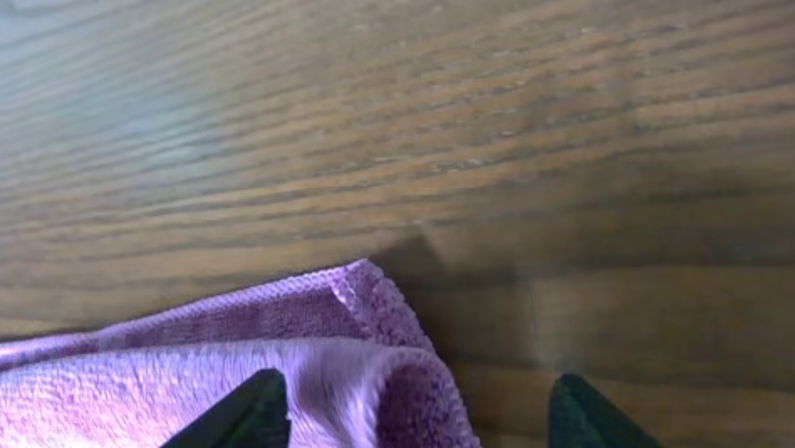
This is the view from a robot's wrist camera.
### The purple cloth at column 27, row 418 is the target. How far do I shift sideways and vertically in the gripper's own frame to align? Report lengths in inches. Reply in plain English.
The sideways and vertical offset from the gripper's axis to the purple cloth at column 27, row 418 is 4.3 inches left and 1.7 inches down.

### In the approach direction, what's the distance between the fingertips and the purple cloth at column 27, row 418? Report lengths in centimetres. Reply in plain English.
Depth-wise, along the approach, the purple cloth at column 27, row 418 lies in front of the fingers by 4.2 centimetres.

